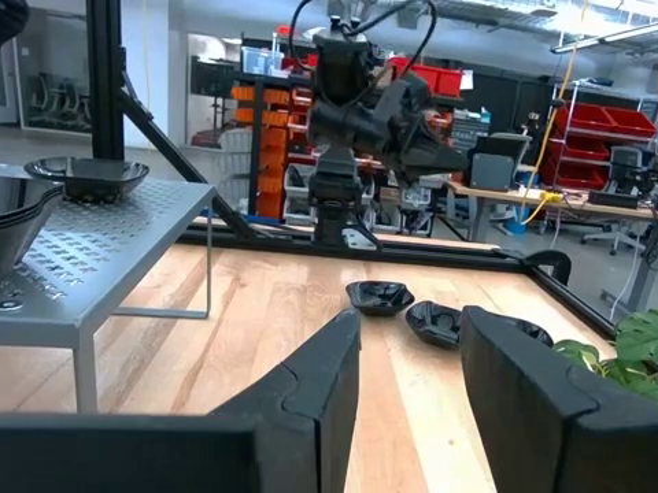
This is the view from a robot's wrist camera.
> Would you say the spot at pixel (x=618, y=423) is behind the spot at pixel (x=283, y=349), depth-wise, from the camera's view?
No.
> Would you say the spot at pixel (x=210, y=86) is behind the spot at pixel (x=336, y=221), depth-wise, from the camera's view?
Yes.
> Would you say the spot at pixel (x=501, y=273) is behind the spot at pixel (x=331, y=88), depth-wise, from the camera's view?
Yes.
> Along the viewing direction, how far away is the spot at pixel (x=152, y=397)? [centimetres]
38.3
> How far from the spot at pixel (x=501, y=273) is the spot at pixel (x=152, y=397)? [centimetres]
60.5
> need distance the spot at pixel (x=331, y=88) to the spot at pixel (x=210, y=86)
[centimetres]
448.2
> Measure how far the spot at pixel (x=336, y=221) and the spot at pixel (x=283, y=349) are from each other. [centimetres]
33.9
